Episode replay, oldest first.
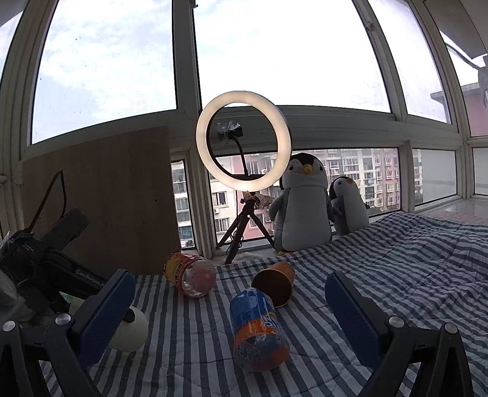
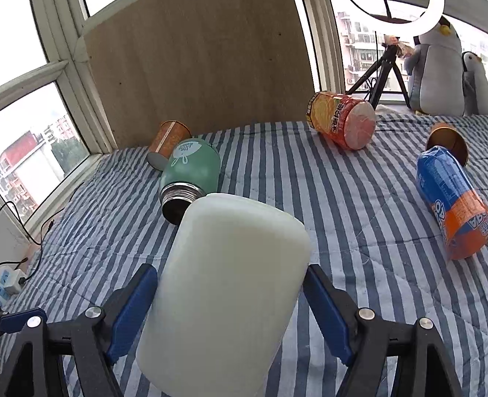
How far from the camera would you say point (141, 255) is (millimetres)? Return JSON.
{"estimate_mm": 248}
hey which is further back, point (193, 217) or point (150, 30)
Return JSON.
{"estimate": "point (150, 30)"}
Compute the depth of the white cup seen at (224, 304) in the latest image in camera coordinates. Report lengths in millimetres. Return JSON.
{"estimate_mm": 79}
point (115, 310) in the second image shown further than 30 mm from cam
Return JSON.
{"estimate": true}
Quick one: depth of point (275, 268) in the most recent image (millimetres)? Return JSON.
{"estimate_mm": 84}
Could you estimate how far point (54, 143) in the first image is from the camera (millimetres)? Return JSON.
{"estimate_mm": 533}
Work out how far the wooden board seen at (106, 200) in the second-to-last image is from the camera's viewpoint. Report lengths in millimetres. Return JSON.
{"estimate_mm": 536}
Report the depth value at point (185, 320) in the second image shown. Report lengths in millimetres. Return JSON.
{"estimate_mm": 79}
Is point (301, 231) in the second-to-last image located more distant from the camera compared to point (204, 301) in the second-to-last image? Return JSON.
{"estimate": true}
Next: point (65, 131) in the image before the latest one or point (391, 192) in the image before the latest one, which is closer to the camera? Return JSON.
{"estimate": "point (65, 131) in the image before the latest one"}
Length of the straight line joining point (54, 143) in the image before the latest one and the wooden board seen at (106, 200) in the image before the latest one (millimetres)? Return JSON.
{"estimate_mm": 311}
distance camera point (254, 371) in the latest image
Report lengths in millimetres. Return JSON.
{"estimate_mm": 76}
